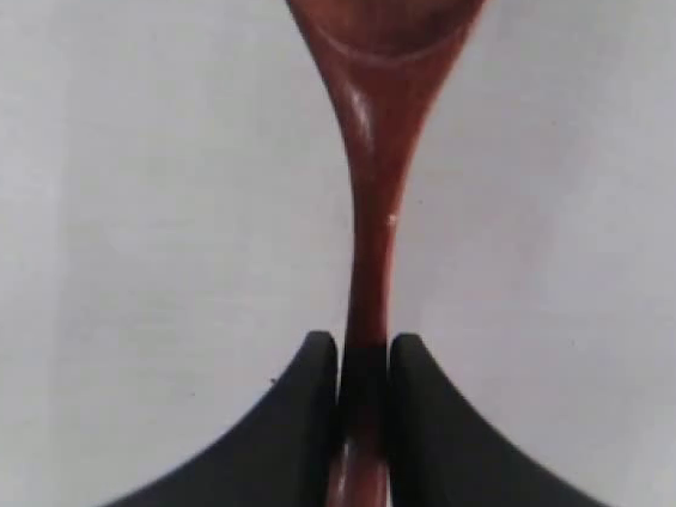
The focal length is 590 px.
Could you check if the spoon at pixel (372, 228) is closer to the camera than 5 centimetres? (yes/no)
no
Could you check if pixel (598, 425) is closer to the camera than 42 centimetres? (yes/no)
yes
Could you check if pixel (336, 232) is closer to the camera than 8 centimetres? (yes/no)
no
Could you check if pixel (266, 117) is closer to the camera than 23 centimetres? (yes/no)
yes
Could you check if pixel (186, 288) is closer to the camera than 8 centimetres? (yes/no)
no
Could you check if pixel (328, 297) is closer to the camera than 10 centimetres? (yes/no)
no
